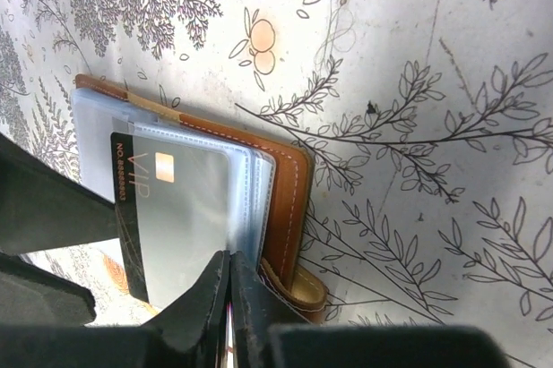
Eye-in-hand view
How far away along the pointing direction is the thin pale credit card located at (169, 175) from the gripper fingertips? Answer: 1.1in
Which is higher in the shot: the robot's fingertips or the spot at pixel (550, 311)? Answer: The robot's fingertips
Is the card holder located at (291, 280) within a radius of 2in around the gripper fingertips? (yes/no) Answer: Yes
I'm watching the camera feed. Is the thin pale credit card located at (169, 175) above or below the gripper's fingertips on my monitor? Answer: Above
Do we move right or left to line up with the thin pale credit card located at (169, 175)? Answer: Left
